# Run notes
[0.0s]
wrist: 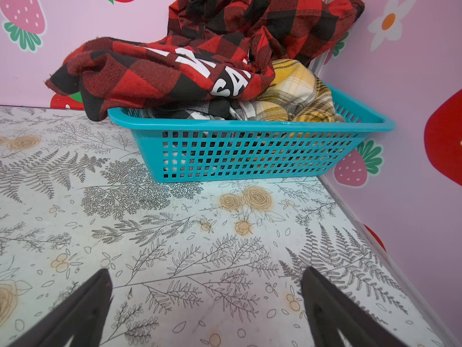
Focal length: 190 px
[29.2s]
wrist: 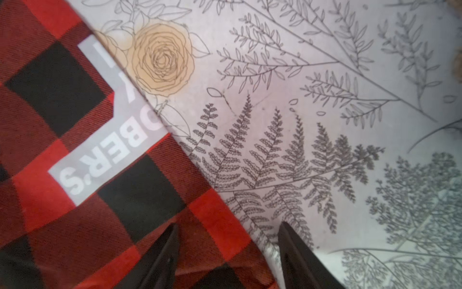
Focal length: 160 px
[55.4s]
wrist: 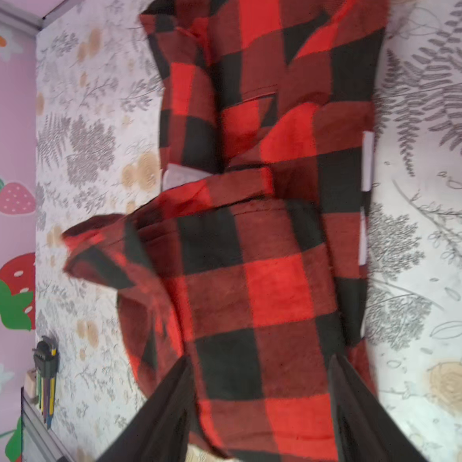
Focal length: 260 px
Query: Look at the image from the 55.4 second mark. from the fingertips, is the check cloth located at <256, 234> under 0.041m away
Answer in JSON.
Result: {"result": false}
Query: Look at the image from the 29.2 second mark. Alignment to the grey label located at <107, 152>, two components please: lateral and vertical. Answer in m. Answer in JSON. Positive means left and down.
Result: {"left_m": 0.073, "down_m": -0.037}
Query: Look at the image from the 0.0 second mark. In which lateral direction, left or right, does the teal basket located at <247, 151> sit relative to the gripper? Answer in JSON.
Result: {"result": "right"}
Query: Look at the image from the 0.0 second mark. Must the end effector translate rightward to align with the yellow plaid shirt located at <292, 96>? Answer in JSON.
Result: {"result": true}
